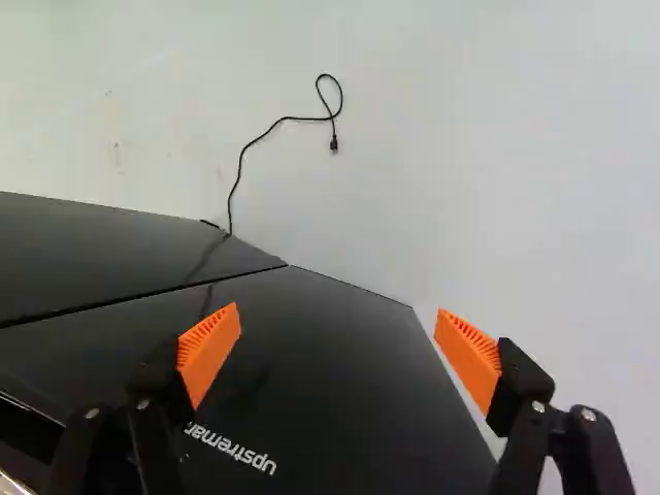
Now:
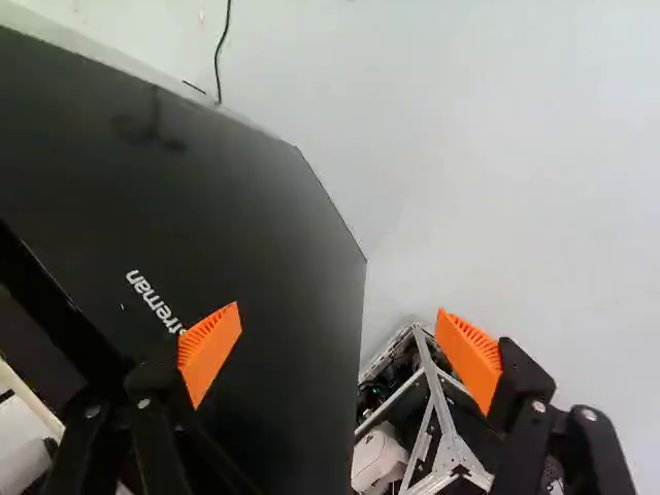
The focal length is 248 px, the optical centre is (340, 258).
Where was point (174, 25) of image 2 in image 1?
[196, 177]
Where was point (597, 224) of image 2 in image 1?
[590, 321]
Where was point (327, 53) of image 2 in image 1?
[318, 193]
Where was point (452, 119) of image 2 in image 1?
[429, 237]
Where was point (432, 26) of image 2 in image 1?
[402, 169]
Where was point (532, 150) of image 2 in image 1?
[508, 258]
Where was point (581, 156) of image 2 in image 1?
[556, 260]
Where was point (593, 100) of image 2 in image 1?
[554, 212]
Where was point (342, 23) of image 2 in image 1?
[330, 171]
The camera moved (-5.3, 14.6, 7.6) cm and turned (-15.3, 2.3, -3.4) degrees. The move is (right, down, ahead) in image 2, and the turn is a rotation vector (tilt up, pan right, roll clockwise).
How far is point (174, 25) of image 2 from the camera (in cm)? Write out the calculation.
In image 1: (196, 177)
Lens distortion: too large to triangulate
Depth by eye ≈ 77.2 cm
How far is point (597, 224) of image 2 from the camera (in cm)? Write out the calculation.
In image 1: (590, 321)
Lens distortion: too large to triangulate
Depth by eye ≈ 80.4 cm
